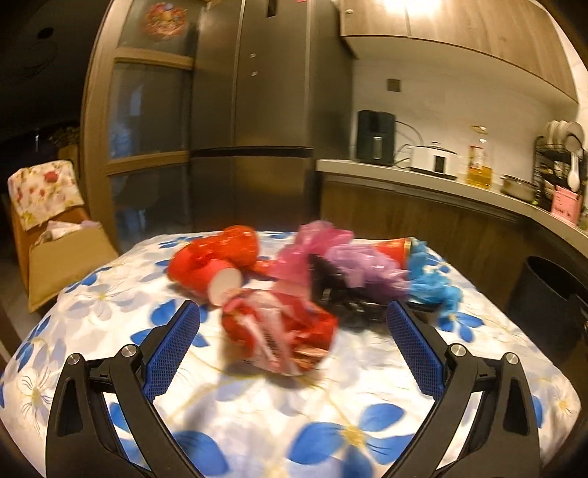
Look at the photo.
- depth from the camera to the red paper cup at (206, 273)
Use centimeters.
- 24.6 cm.
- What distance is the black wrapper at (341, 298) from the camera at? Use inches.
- 9.4 in.
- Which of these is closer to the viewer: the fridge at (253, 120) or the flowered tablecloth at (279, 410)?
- The flowered tablecloth.
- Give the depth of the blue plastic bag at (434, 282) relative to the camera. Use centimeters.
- 22.2 cm.
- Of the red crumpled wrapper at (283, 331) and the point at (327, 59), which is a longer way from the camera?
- The point at (327, 59).
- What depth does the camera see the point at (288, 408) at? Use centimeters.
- 14.5 cm.
